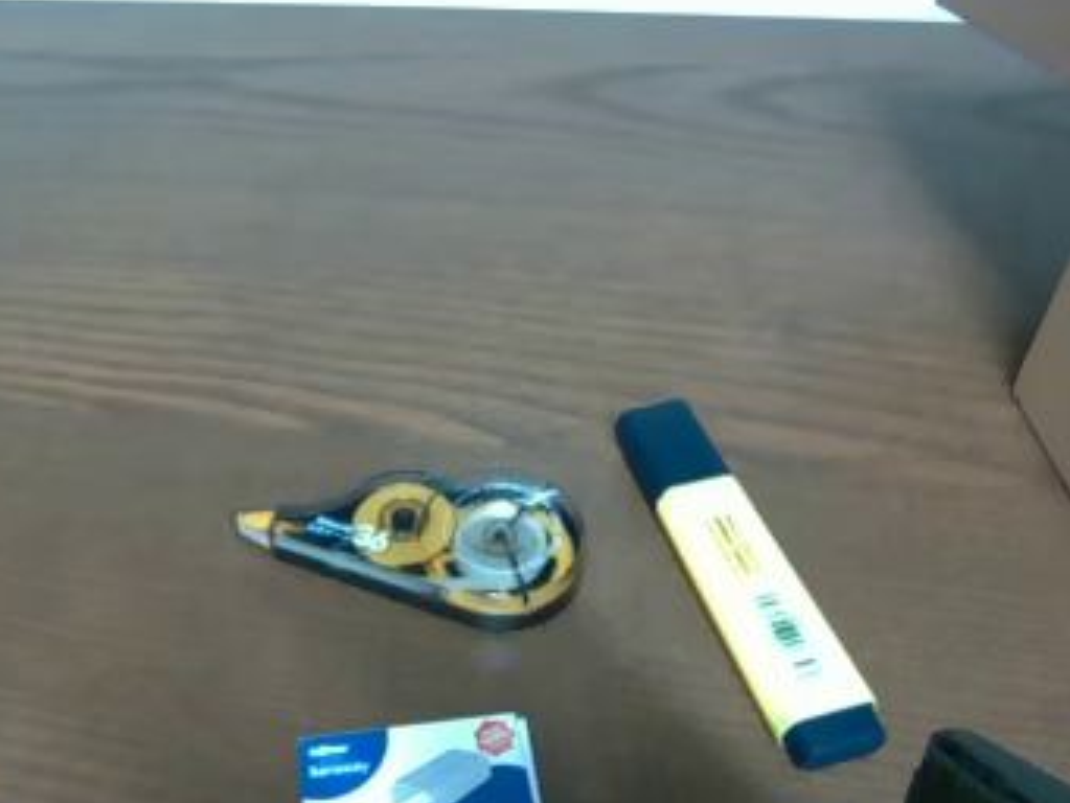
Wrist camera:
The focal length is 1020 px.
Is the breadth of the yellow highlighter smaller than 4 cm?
yes
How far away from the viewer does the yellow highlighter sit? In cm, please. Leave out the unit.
23.9
